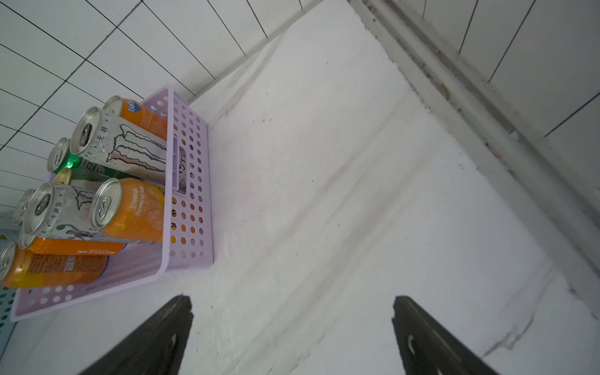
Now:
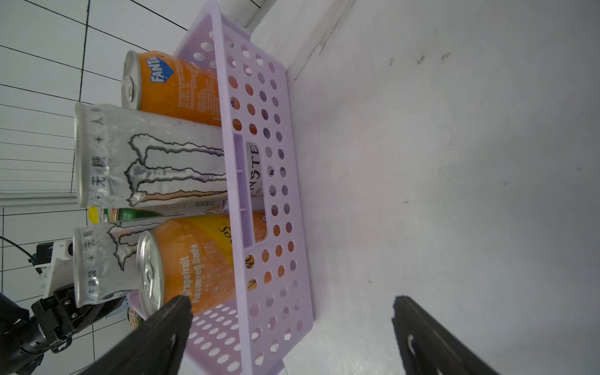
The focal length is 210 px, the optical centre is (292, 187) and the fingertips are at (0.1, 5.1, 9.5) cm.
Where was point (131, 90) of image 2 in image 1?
[111, 111]
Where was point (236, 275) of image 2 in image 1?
[165, 205]
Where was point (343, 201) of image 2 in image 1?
[232, 184]
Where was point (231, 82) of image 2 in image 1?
[175, 118]
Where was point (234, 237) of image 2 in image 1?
[167, 185]
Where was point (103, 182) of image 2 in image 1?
[102, 139]
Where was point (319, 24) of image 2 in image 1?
[225, 105]
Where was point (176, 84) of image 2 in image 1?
[141, 115]
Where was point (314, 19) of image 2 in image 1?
[223, 103]
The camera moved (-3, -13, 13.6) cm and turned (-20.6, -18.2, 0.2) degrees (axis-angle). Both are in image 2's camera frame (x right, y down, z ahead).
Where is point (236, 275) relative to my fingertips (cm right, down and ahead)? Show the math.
Match in image 1: (165, 205)
Lens distortion: small
Without the rotation = (165, 205) rotated by (20.6, 18.2, -0.2) degrees = (242, 130)
Shift in y = 130 - 275 = -145 px
Pixels from centre = 130 - 187 = -57 px
Depth = (focal length × move down - pixels from centre × move ahead) / shift = (210 × (-13) - (-57) × 13.6) / (-145) = (-2730 - (-775.2)) / (-145) = -1954.8 / (-145) = 13.5 cm
Right of the camera ≈ -3.6 cm
Down from the camera ≈ 5.2 cm
Offset = (right, down, depth) - fingertips = (-3.6, 5.2, 13.5) - (0.1, 5.1, 9.5) = (-3.7, 0.1, 4.0) cm
Between the fingers? no
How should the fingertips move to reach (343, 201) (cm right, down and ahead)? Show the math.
Match in image 1: (232, 184)
Lens distortion: small
Without the rotation = (232, 184) rotated by (20.6, 18.2, -0.2) degrees = (299, 106)
Shift in y = 106 - 201 = -95 px
Pixels from centre = 106 - 187 = -81 px
Depth = (focal length × move down - pixels from centre × move ahead) / shift = (210 × (-13) - (-81) × 13.6) / (-95) = (-2730 - (-1101.6)) / (-95) = -1628.4 / (-95) = 17.1 cm
Right of the camera = (x - centre x) × depth / focal length = (343 - 292) × 17.1 / 210 = 4.2 cm
Down from the camera = (y - centre y) × depth / focal length = (201 - 187) × 17.1 / 210 = 1.1 cm
Offset = (right, down, depth) - fingertips = (4.2, 1.1, 17.1) - (0.1, 5.1, 9.5) = (4.1, -4.0, 7.6) cm
Between the fingers? no
